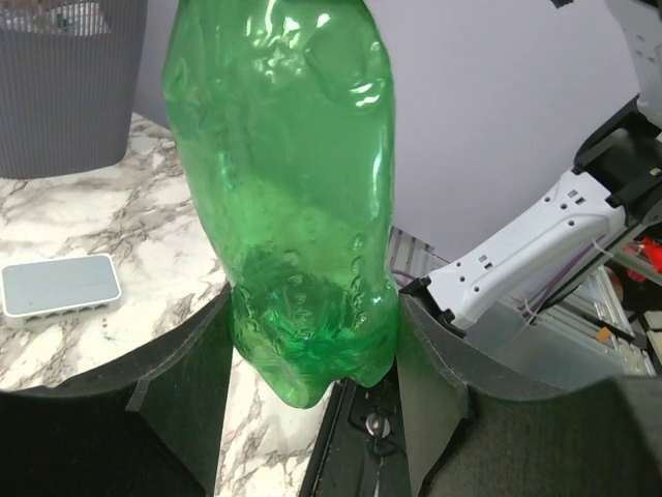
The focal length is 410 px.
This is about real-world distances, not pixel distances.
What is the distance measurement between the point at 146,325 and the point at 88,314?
60 millimetres

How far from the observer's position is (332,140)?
0.305 feet

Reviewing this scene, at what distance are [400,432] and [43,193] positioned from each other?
546 millimetres

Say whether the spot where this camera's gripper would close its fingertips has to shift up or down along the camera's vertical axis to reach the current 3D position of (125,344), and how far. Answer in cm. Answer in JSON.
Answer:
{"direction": "down", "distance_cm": 7.8}

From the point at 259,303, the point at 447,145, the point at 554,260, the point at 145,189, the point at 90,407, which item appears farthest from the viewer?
the point at 447,145

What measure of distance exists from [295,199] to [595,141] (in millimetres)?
398

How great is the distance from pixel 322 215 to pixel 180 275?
46.3 centimetres

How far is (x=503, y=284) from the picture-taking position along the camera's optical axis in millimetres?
417

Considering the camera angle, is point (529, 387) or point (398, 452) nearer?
point (529, 387)

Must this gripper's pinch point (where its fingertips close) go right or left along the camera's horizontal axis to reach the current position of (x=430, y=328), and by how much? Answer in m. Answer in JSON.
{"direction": "right", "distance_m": 0.033}

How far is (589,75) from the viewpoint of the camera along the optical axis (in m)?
0.551

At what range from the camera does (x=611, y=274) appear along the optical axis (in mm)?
1184

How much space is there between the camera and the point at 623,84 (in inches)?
21.50

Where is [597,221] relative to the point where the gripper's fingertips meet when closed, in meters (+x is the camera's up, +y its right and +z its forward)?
(0.049, 0.254, 0.228)

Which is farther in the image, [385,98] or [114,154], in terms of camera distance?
[114,154]

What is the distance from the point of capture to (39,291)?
1.348 feet

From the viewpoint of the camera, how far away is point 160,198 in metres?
0.602

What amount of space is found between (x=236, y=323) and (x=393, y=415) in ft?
1.367

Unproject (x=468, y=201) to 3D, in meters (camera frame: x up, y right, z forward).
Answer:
(0.091, 0.233, 0.706)

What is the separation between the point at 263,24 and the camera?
3.23 inches

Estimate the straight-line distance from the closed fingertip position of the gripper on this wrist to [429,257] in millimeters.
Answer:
643

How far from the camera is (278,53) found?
0.083 m

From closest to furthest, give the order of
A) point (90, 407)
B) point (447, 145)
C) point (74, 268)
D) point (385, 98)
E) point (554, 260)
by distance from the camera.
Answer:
1. point (90, 407)
2. point (385, 98)
3. point (554, 260)
4. point (74, 268)
5. point (447, 145)

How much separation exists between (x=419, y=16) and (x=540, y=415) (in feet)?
2.072

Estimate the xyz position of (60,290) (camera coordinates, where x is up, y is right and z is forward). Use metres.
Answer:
(-0.039, -0.287, 0.420)

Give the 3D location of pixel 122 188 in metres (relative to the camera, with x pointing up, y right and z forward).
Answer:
(0.094, -0.308, 0.585)

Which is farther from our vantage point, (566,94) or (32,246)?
(566,94)
